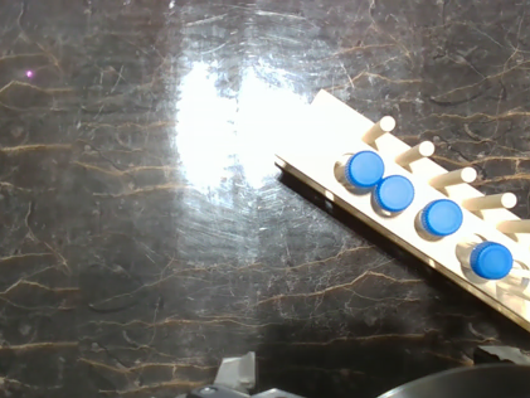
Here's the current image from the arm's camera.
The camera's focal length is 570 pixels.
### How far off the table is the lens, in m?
It's 0.423m up.

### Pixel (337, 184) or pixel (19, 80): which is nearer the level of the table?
Pixel (19, 80) is lower.

